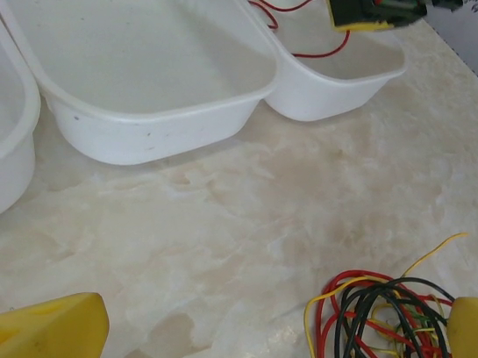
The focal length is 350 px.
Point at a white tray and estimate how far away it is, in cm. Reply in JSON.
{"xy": [153, 66], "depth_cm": 29.1}
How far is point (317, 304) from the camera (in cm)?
23.7
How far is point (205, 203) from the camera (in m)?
0.246
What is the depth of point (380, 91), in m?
0.417
